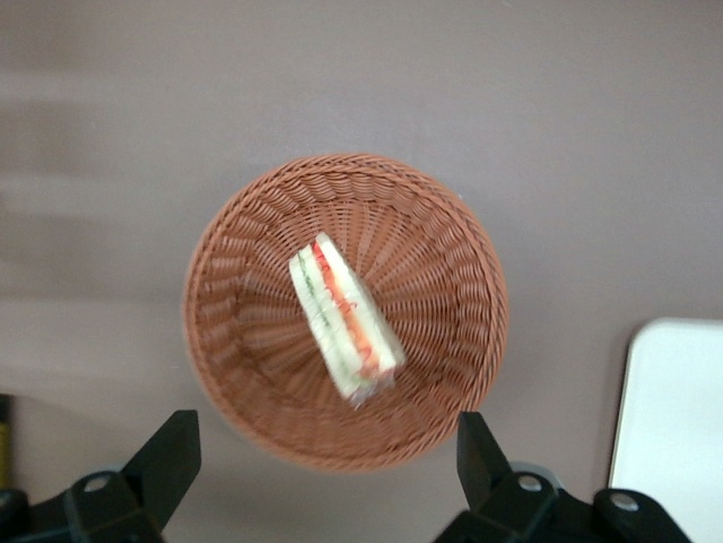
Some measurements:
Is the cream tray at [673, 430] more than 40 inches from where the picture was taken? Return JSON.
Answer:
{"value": false}
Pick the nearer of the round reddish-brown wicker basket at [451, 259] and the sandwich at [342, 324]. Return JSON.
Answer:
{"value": "sandwich"}
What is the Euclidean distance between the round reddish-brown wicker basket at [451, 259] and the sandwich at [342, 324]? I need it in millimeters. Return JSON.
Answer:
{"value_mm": 137}
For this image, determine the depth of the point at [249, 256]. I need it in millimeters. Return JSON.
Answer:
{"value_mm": 428}
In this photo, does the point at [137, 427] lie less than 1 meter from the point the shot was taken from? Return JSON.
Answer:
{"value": true}
